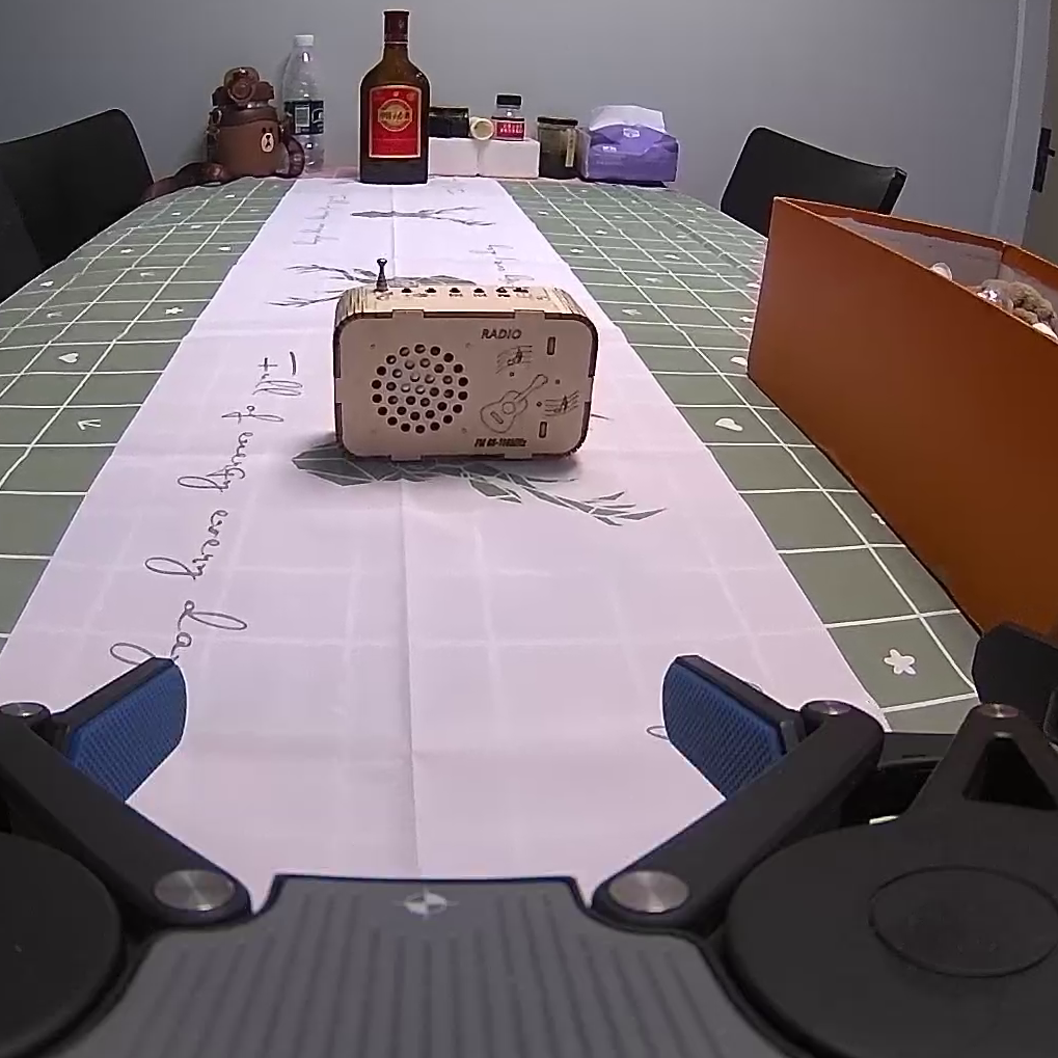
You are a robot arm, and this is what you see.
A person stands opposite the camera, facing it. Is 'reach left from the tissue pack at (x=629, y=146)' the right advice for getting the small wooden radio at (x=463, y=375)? no
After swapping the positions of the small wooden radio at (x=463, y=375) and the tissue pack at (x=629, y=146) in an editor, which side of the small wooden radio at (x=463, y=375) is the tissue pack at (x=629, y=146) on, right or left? left
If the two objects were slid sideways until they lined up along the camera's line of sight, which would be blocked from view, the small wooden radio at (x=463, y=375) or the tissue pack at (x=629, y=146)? the tissue pack
